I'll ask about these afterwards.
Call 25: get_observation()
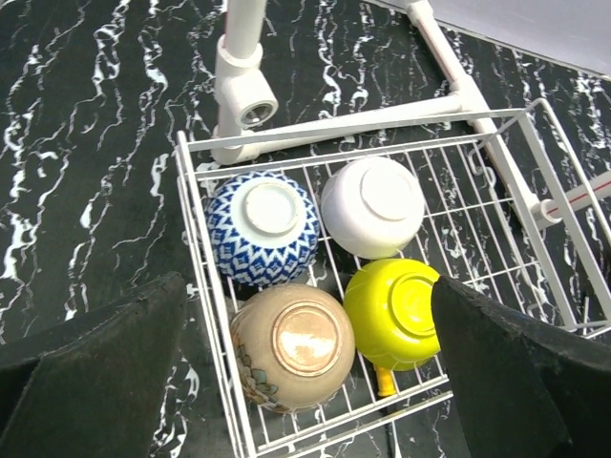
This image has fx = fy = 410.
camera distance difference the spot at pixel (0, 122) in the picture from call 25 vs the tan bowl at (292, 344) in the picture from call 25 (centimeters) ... 10.5
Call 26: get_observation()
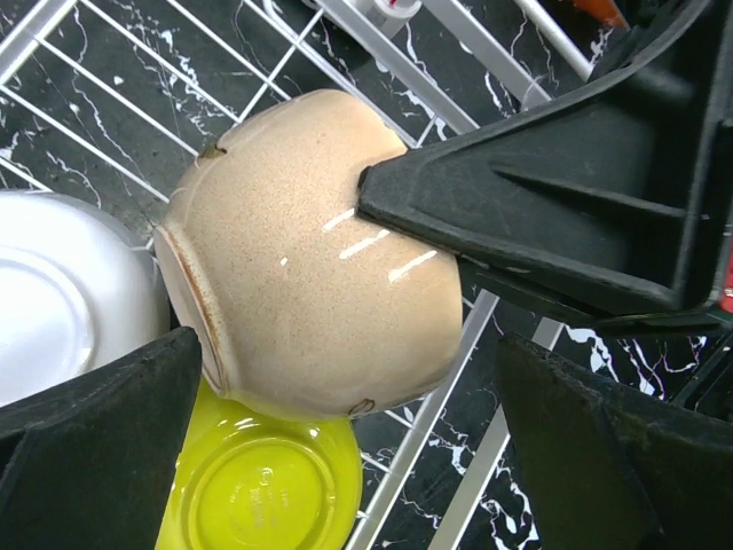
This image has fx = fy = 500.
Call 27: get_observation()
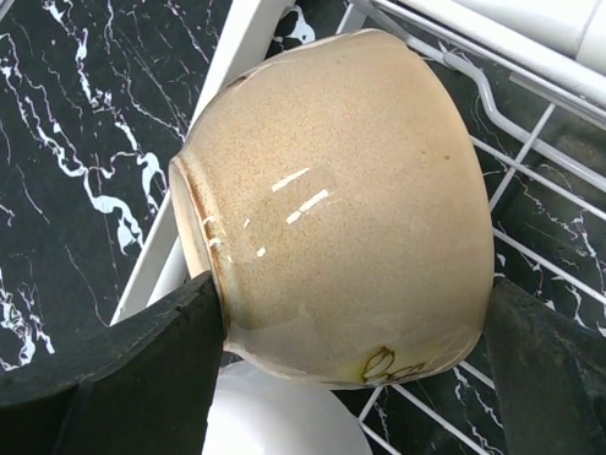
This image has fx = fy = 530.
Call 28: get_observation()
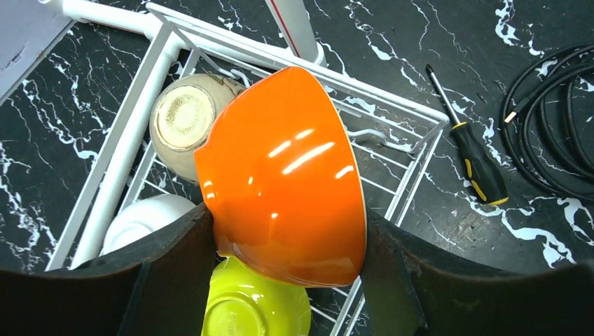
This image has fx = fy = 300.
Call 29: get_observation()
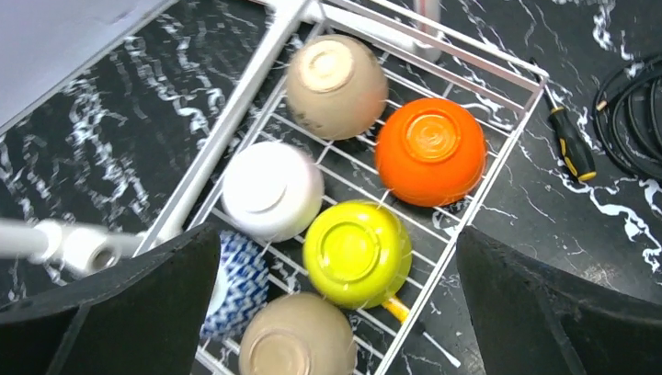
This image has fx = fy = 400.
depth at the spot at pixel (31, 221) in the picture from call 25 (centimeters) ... 40.0
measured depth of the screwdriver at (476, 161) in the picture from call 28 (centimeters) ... 28.6
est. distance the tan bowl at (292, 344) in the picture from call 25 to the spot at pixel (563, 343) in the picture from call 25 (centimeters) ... 25.3
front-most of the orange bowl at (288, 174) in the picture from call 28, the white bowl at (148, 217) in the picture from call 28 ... orange bowl
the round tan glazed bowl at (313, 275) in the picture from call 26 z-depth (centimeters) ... 12.5
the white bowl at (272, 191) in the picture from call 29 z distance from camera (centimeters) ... 39.4
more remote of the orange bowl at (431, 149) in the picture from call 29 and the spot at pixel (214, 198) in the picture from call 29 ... spot at pixel (214, 198) in the picture from call 29
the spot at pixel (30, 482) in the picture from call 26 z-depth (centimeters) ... 6.9
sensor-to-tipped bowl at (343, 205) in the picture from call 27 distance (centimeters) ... 11.7
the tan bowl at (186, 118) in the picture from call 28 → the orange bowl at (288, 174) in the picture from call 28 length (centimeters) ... 18.3
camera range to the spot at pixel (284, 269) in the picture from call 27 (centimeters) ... 12.0
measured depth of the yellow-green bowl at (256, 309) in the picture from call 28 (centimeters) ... 24.5
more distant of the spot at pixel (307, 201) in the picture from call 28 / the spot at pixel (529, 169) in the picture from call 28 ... spot at pixel (529, 169) in the picture from call 28
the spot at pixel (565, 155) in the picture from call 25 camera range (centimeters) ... 63.3
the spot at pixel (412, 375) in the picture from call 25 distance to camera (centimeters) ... 44.8
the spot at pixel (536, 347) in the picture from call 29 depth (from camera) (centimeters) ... 8.7
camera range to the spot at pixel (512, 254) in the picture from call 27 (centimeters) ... 23.8
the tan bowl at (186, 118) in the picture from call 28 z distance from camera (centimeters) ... 26.3
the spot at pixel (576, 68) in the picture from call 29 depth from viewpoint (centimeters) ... 45.1
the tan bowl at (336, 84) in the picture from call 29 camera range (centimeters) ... 39.2
